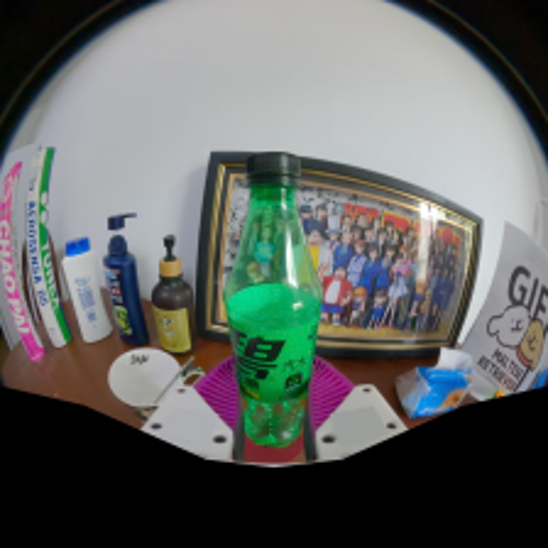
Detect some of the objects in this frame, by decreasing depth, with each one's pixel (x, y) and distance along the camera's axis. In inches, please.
- framed group photo: [395, 260], 14.0 in
- brown pump bottle: [172, 299], 11.8 in
- dark blue pump bottle: [118, 265], 10.8 in
- white round paper: [135, 377], 8.0 in

